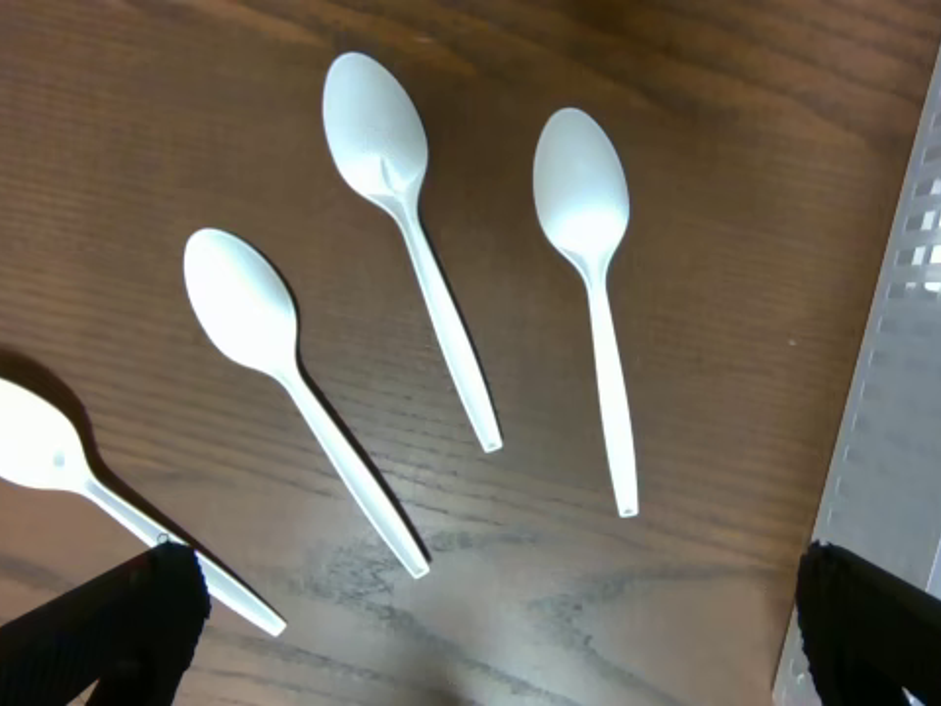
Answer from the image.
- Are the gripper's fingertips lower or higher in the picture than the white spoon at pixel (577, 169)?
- Lower
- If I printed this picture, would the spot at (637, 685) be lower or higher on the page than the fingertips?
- Lower
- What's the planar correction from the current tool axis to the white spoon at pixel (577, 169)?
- 34 millimeters right; 27 millimeters up
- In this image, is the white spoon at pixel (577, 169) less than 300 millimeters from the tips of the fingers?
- Yes
